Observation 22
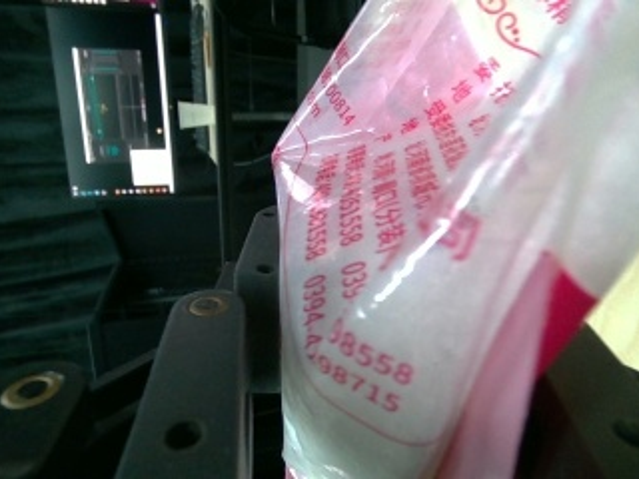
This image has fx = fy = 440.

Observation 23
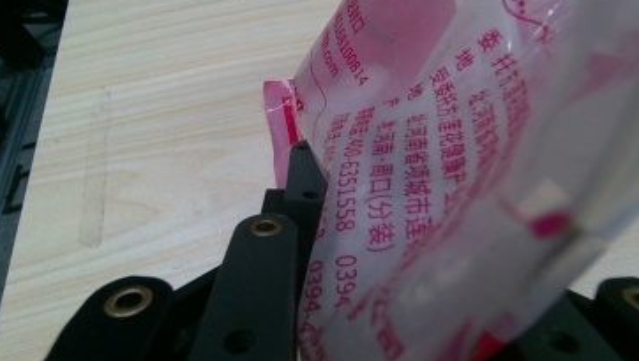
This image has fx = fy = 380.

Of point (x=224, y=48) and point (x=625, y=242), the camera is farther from point (x=224, y=48).
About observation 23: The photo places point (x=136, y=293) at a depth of 6 cm.
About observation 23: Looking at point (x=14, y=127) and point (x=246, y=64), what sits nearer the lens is point (x=246, y=64).
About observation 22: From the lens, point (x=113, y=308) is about 236 cm away.
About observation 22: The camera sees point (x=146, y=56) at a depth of 239 cm.
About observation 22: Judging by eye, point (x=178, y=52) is 241 cm from the camera.
